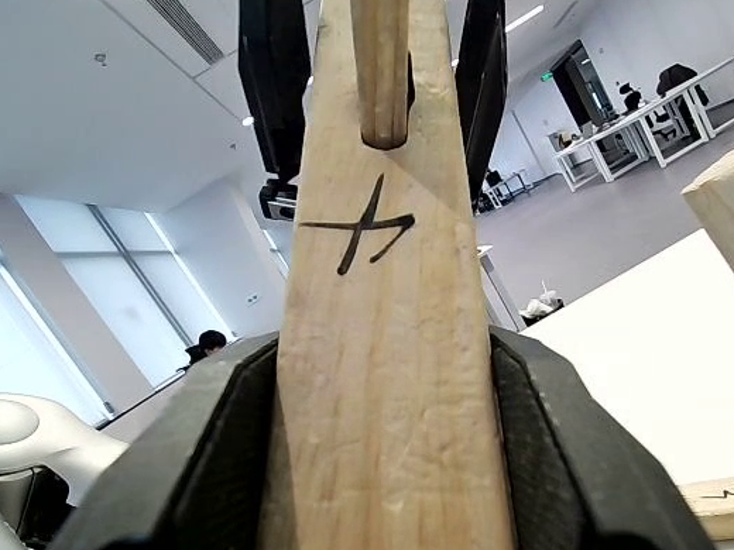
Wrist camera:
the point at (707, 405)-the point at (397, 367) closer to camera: point at (397, 367)
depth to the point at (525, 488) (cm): 6.3
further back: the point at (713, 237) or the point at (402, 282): point at (713, 237)
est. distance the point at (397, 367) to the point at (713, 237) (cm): 12.4
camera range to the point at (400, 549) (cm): 6.4
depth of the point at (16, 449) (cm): 22.0
